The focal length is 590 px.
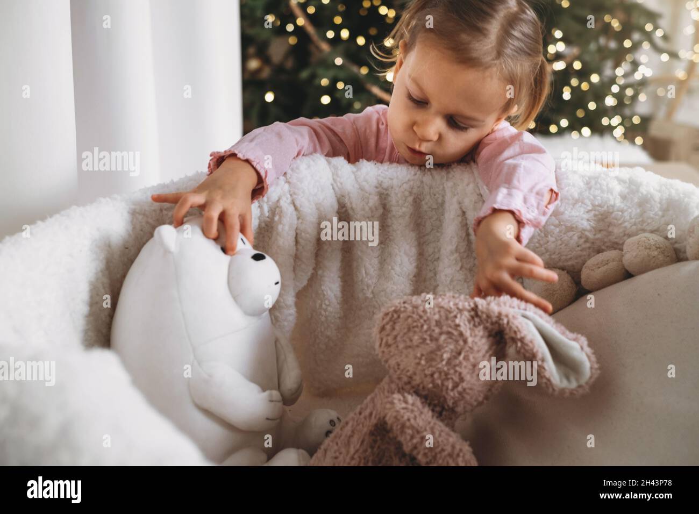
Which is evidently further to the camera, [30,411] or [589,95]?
[589,95]

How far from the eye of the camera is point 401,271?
2.81ft

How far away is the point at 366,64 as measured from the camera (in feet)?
7.49

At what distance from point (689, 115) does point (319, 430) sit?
3.47 m

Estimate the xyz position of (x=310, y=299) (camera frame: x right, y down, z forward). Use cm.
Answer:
(-6, 6, 88)

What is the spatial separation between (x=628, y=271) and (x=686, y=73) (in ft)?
9.44

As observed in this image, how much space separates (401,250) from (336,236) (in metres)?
0.10

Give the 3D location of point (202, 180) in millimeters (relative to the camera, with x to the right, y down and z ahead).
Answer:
(-202, -105, 806)

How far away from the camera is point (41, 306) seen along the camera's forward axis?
2.06 ft

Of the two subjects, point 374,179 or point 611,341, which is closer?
point 611,341

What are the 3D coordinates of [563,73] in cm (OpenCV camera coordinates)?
(86, -74, 238)

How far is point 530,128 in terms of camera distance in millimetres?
2510

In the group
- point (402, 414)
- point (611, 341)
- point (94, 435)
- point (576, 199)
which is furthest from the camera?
point (576, 199)

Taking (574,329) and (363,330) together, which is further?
(363,330)

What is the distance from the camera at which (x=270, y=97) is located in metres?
2.37

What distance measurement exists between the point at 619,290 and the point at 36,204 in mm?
803

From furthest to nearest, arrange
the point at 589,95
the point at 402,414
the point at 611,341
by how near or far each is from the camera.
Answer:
the point at 589,95, the point at 611,341, the point at 402,414

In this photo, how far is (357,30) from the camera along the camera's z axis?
2.27 metres

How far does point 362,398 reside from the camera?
901 millimetres

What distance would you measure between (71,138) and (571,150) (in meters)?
1.98

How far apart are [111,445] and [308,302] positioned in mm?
427

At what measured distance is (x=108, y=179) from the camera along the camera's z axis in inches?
41.4

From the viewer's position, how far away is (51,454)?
0.48 meters
